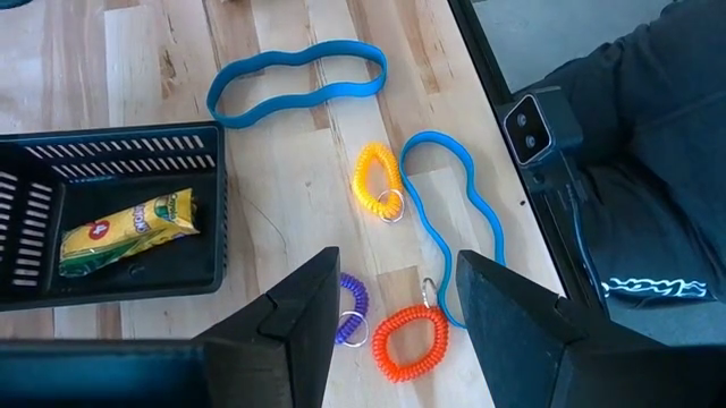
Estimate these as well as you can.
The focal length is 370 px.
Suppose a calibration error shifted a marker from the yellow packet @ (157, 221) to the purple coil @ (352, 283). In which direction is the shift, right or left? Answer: Right.
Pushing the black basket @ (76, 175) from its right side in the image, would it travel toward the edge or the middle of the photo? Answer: The edge.
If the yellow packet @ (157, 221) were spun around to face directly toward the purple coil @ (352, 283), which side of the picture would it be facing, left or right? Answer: Right.
